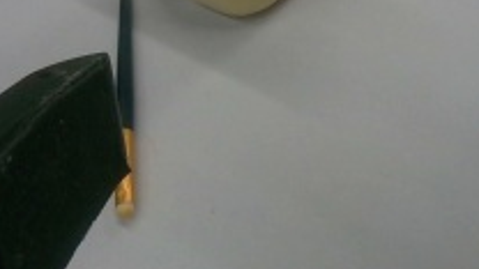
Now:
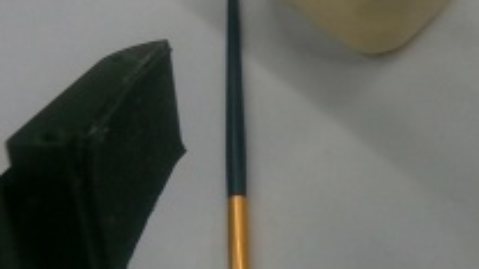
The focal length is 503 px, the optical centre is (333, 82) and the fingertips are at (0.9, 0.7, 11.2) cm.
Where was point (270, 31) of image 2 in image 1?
[159, 12]
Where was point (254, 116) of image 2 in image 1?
[143, 73]
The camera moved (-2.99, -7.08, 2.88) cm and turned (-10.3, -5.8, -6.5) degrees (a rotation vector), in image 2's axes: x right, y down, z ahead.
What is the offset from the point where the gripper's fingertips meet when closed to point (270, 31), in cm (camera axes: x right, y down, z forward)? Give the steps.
Match in image 1: (159, 12)
Lens distortion: small
Without the rotation = (159, 12) rotated by (10.3, 5.8, 6.5) degrees = (222, -97)
Disparity in y = -97 − 31 = -128 px
Pixels from centre = -97 − 82 = -179 px
Depth = (focal length × move down − pixels from centre × move ahead) / disparity = (503 × (-7.08) − (-179) × 2.88) / (-128) = (-3561.24 − (-515.52)) / (-128) = -3045.72 / (-128) = 23.8 cm
Right of the camera = (x − centre x) × depth / focal length = (270 − 333) × 23.8 / 503 = -3.0 cm
Down from the camera = (y − centre y) × depth / focal length = (31 − 82) × 23.8 / 503 = -2.4 cm
From the fingertips = (right, down, depth) − fingertips = (-3.0, -2.4, 23.8) − (0.9, 0.7, 11.2) = (-3.9, -3.1, 12.6) cm
Would the fingertips close on that exact spot? no
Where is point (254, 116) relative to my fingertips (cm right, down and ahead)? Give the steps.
Match in image 1: (143, 73)
Lens distortion: small
Without the rotation = (143, 73) rotated by (10.3, 5.8, 6.5) degrees = (203, -35)
Disparity in y = -35 − 116 = -151 px
Pixels from centre = -35 − 82 = -117 px
Depth = (focal length × move down − pixels from centre × move ahead) / disparity = (503 × (-7.08) − (-117) × 2.88) / (-151) = (-3561.24 − (-336.96)) / (-151) = -3224.28 / (-151) = 21.4 cm
Right of the camera = (x − centre x) × depth / focal length = (254 − 333) × 21.4 / 503 = -3.4 cm
Down from the camera = (y − centre y) × depth / focal length = (116 − 82) × 21.4 / 503 = 1.4 cm
From the fingertips = (right, down, depth) − fingertips = (-3.4, 1.4, 21.4) − (0.9, 0.7, 11.2) = (-4.3, 0.7, 10.2) cm
Would the fingertips close on that exact spot? no
